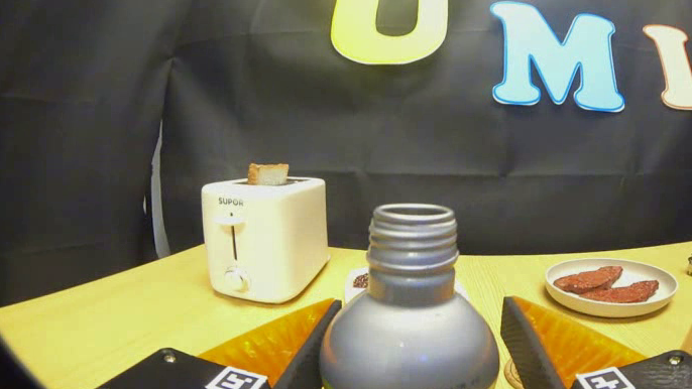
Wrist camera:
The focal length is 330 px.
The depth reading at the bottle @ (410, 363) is 9.0cm.
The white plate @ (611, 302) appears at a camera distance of 26.1cm.
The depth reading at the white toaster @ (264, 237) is 38.5cm.
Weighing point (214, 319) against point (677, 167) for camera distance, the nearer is point (214, 319).
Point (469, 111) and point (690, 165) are 61.7cm apart.
